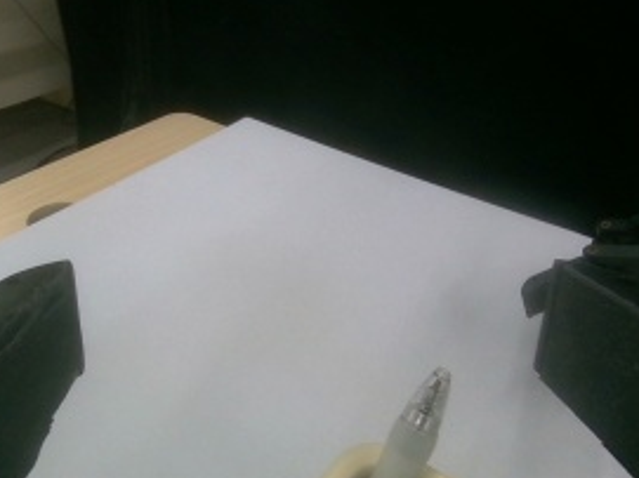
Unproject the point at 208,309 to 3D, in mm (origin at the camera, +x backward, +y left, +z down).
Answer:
(-329, 73, 47)

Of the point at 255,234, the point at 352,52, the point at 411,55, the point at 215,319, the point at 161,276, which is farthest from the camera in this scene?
the point at 352,52

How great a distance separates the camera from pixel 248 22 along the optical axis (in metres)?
1.072

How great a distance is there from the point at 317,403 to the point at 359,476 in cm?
14.5

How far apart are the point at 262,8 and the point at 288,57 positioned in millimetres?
118

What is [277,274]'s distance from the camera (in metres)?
0.368

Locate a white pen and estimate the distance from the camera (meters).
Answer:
(402, 467), 0.136 meters

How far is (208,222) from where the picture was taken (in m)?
0.407

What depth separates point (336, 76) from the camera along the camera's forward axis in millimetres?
957

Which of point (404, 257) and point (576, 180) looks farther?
point (576, 180)

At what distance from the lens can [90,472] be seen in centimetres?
22.9

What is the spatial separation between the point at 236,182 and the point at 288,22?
650 mm

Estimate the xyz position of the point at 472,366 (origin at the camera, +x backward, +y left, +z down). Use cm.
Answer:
(-32.8, -9.3, 7.9)

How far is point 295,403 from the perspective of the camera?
0.923 ft

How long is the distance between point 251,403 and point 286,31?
886mm

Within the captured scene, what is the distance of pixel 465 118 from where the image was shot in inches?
33.01

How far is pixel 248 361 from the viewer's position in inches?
11.80

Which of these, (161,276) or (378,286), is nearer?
(161,276)
